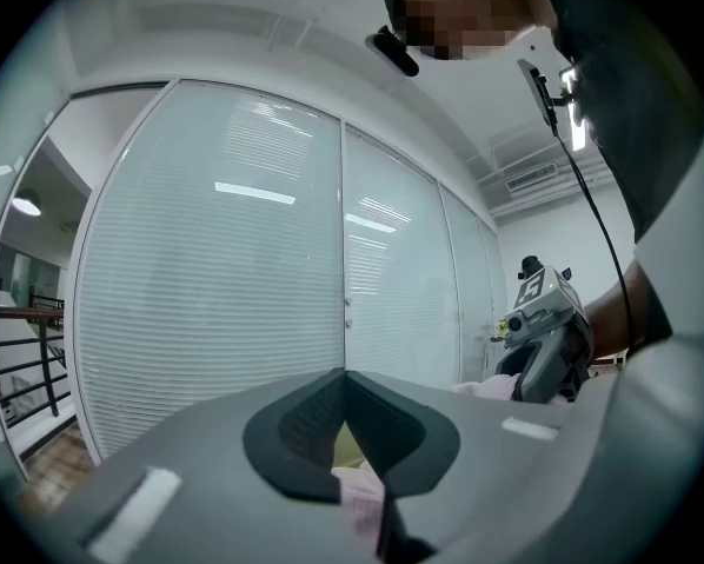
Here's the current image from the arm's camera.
How much farther into the scene does the spot at pixel (x=469, y=305) lie than the spot at pixel (x=378, y=161)? Measure in metres. Roughly is fine.
0.4 m
Which one is deeper in the image, the spot at pixel (x=211, y=176) or the spot at pixel (x=490, y=223)?
the spot at pixel (x=490, y=223)
the depth at the spot at pixel (x=467, y=364)? Measure in metres. Roughly is fine.
1.5 m
Which is the closer of the two, the spot at pixel (x=496, y=291) or the spot at pixel (x=283, y=157)?
the spot at pixel (x=283, y=157)
